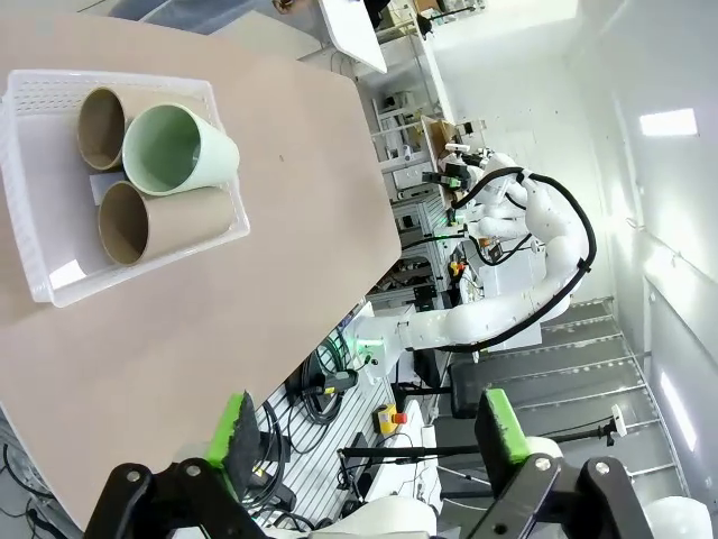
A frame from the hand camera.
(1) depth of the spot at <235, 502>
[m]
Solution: Around 0.084 metres.
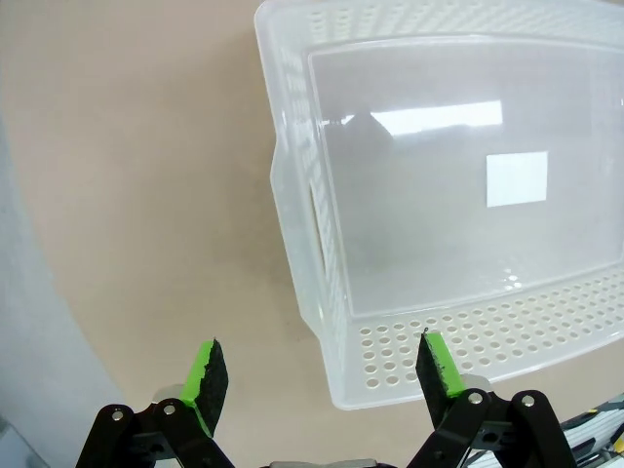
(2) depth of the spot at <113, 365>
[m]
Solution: Around 0.290 metres.
